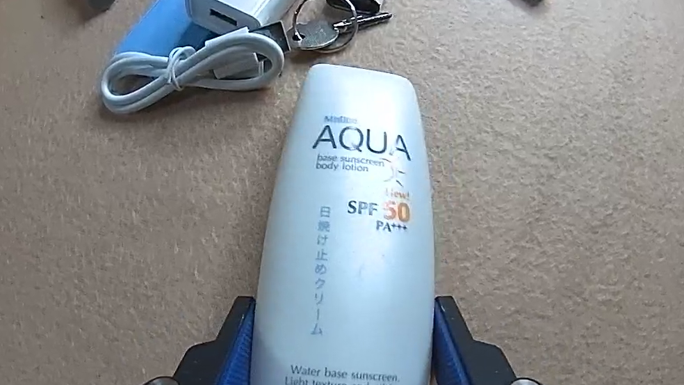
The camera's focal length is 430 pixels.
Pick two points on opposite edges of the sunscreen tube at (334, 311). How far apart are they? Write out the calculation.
Real size: about 4.5 cm
Endpoints: (256, 306), (432, 318)
Apparent size = sqrt((432 - 256)^2 + (318 - 306)^2) = 176 px
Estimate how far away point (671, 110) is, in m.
0.151
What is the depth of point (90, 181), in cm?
14.0
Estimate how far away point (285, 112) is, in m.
0.149
